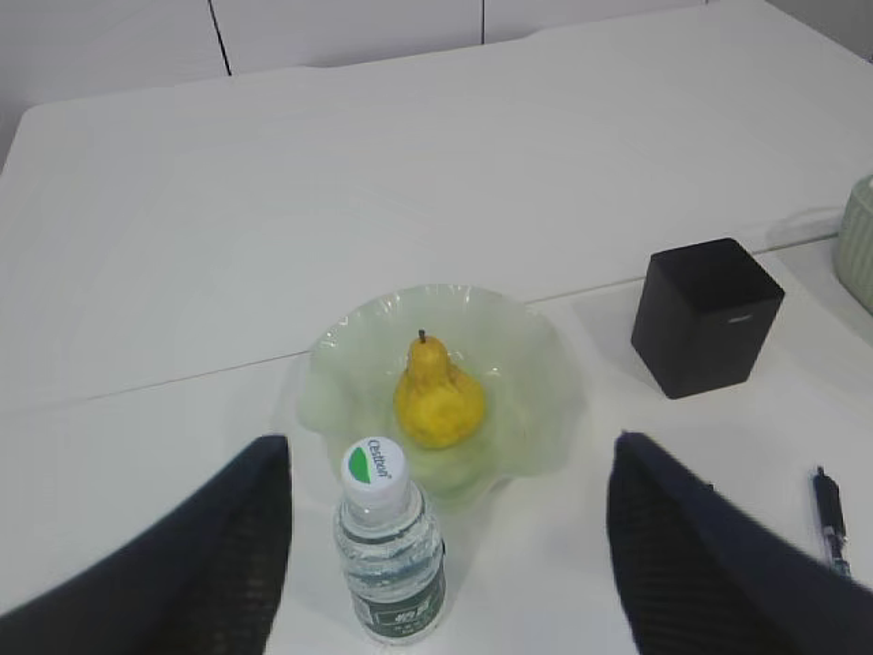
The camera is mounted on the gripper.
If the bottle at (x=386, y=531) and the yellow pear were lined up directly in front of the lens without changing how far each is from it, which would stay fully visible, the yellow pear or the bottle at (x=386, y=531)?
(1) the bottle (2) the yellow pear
1
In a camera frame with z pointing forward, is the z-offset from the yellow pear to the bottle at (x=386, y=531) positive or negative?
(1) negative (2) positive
1
